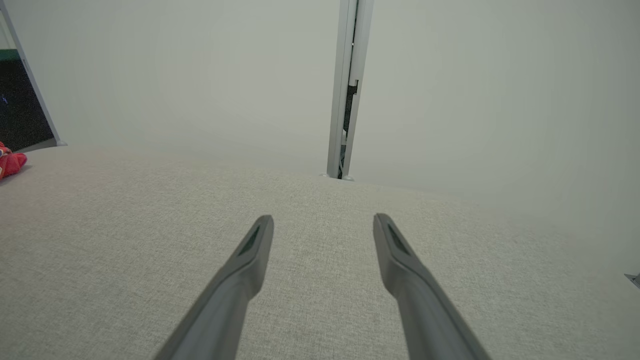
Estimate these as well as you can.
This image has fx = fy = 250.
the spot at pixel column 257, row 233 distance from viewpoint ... 9.3 cm
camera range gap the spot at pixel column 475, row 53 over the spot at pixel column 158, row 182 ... 17.0 cm
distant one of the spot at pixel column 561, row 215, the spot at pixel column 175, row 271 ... the spot at pixel column 561, row 215
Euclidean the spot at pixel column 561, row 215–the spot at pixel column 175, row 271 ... 91.6 cm
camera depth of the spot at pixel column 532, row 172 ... 62.5 cm
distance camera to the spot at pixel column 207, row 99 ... 68.5 cm
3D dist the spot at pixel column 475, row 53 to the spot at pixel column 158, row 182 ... 67.3 cm
